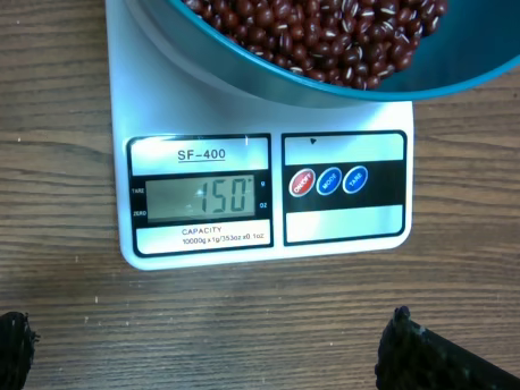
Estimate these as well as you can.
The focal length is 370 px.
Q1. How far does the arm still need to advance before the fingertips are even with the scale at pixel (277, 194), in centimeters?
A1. 9.6

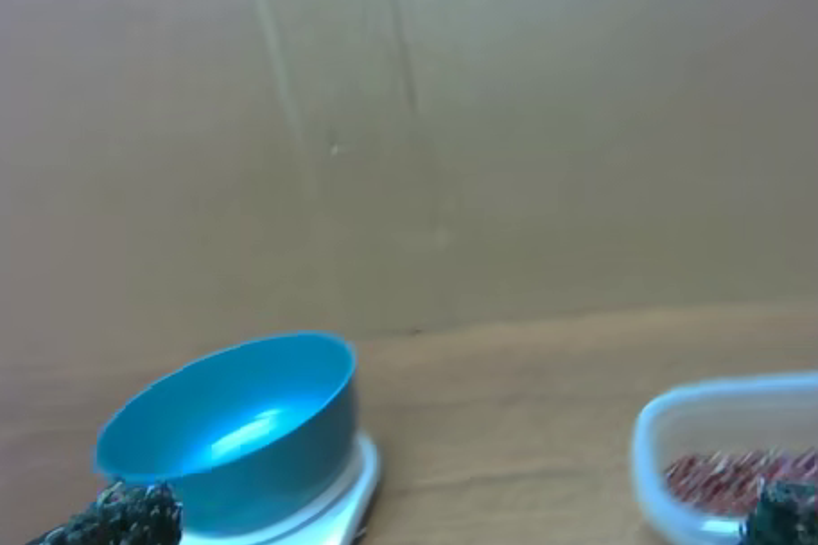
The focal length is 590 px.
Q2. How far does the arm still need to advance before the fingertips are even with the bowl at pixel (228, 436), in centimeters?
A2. 29.0

